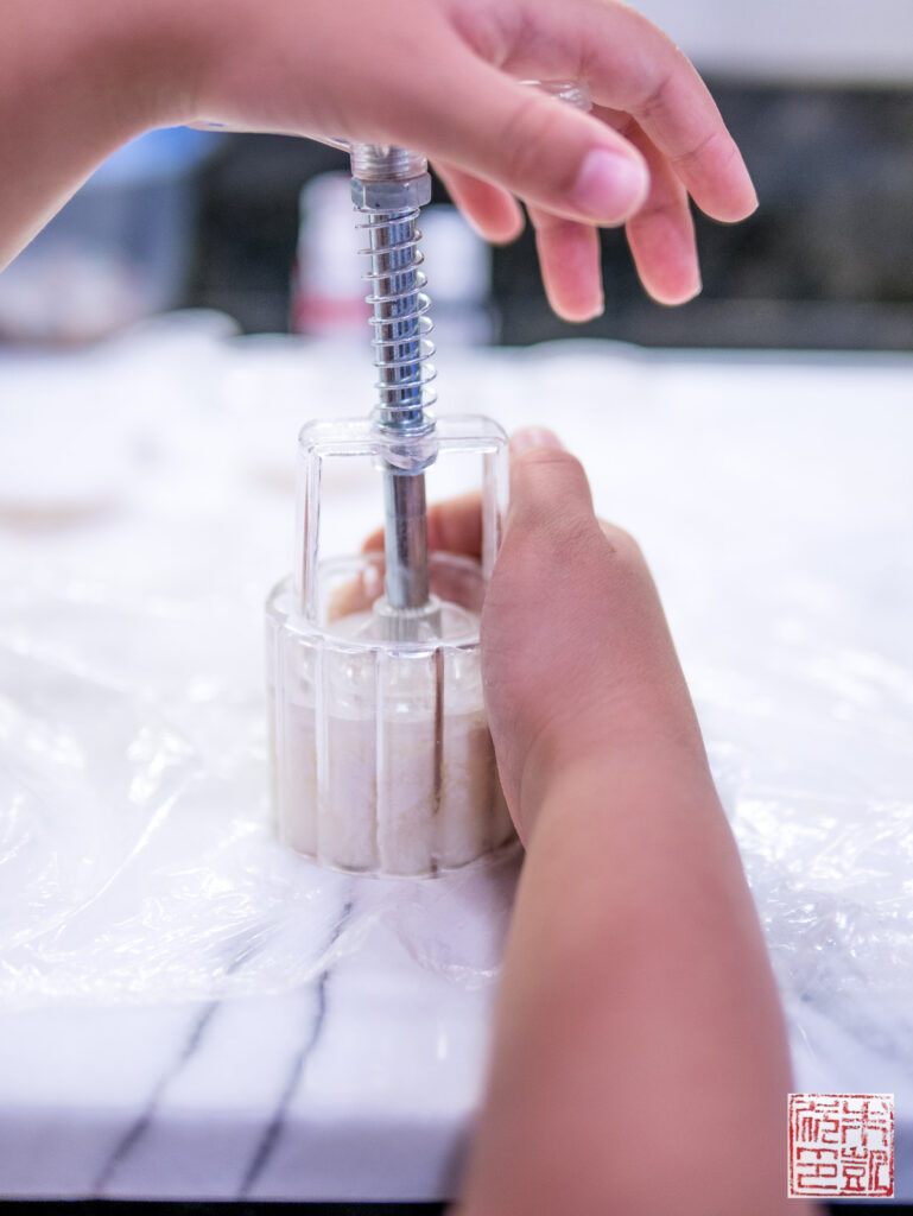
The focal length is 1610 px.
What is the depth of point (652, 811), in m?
0.279
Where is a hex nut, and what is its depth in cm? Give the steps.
Position in the image: (391, 194)
Endpoints: (352, 197), (430, 191)
Apparent size = √((430 - 352)² + (197 - 191)²) = 78 px
True size ≈ 1.5 cm
Distance from the camera = focal length · true size / apparent size = 1610 · 1.5 / 78 = 31.0 cm
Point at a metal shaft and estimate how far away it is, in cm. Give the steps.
Position in the image: (398, 355)
Endpoints: (387, 147), (412, 607)
Apparent size = √((412 - 387)² + (607 - 147)²) = 461 px
True size ≈ 9.0 cm
Distance from the camera = focal length · true size / apparent size = 1610 · 9.0 / 461 = 31.4 cm
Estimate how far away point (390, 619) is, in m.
0.336
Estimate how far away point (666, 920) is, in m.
0.264
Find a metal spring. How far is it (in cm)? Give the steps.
Position in the image: (400, 318)
Endpoints: (391, 214), (410, 431)
Apparent size = √((410 - 391)² + (431 - 214)²) = 218 px
True size ≈ 4.2 cm
Distance from the camera = focal length · true size / apparent size = 1610 · 4.2 / 218 = 31.0 cm
